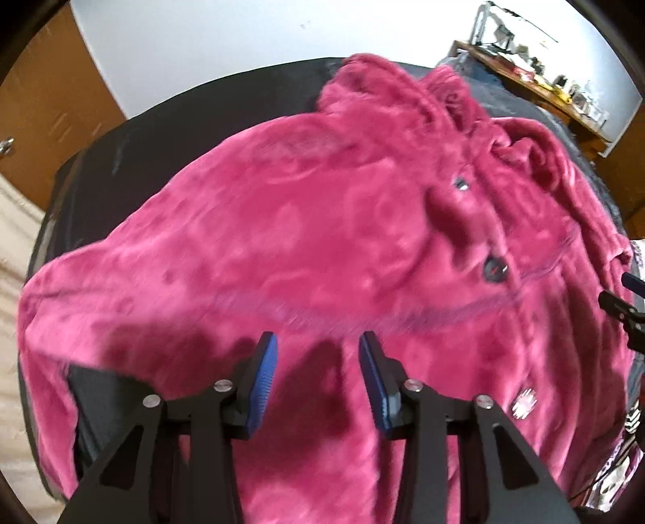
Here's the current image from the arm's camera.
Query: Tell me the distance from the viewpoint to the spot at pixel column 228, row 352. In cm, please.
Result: 14.0 cm or so.
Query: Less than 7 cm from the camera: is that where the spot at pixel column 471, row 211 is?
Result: No.
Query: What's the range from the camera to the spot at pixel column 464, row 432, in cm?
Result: Around 6.3 cm.
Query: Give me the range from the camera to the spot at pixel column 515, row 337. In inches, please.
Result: Estimated at 5.0 in.
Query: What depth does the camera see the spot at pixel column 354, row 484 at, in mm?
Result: 110 mm or so.
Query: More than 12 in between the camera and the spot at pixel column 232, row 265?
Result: No.
